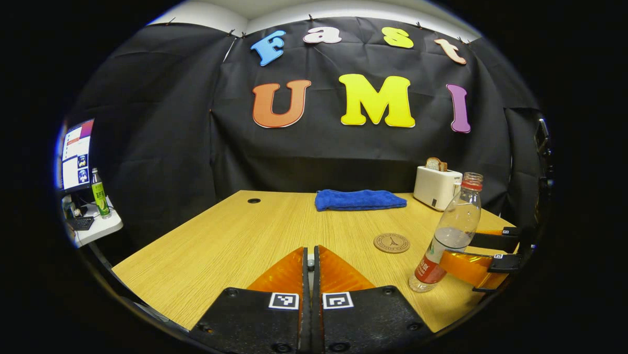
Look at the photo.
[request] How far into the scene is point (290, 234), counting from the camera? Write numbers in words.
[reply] thirty-nine centimetres
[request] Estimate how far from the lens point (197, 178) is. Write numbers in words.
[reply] seventy-two centimetres
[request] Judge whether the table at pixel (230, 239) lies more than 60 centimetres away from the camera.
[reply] nope
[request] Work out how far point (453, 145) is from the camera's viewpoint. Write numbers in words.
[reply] fifty-eight centimetres
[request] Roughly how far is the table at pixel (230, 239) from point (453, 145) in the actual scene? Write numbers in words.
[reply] ninety-six centimetres
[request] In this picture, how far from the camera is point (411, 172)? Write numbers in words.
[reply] sixty-seven centimetres
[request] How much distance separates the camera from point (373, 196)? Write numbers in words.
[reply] sixty-three centimetres
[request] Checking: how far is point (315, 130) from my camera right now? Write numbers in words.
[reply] seventy-three centimetres
